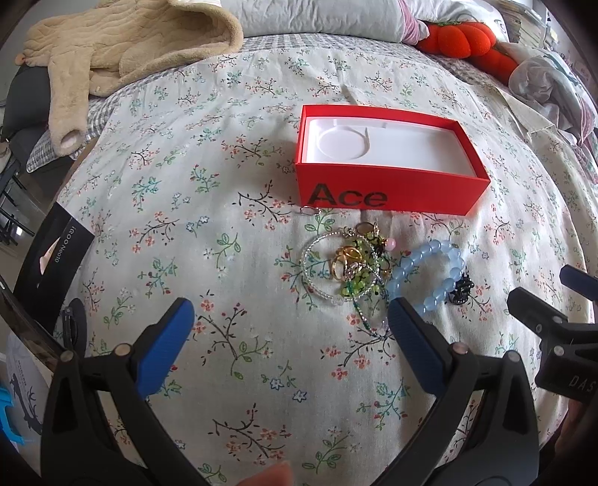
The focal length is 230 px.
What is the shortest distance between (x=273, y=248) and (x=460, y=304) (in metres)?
0.171

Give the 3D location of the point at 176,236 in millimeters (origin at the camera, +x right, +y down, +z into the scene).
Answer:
(-106, 1, 200)

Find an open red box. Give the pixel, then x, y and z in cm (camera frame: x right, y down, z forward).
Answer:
(389, 193), at (8.6, -3.6, 18.1)

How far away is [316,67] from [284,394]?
47.8 centimetres

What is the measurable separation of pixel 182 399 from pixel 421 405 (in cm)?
17.8

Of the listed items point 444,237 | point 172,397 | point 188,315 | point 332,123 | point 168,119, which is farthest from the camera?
point 168,119

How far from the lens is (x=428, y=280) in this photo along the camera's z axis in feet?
0.532

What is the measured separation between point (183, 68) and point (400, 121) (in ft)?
1.479

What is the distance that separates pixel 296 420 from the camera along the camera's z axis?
0.120 meters

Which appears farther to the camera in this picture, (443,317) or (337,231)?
(337,231)

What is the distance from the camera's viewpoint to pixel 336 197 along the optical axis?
0.197 m

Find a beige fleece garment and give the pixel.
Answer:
(112,49)

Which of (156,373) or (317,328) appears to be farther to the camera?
(317,328)

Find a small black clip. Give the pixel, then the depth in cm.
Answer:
[462,292], 14.3 cm

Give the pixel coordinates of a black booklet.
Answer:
(49, 269)

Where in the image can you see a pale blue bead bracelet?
(430, 275)

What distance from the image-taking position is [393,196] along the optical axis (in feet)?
0.607

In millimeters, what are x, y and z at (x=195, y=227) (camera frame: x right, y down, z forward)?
(-87, -7, 202)

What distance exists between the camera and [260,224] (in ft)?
0.668

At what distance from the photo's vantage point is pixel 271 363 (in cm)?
14.4

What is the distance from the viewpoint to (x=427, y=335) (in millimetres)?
68

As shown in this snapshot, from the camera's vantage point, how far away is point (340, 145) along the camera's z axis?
0.666 feet
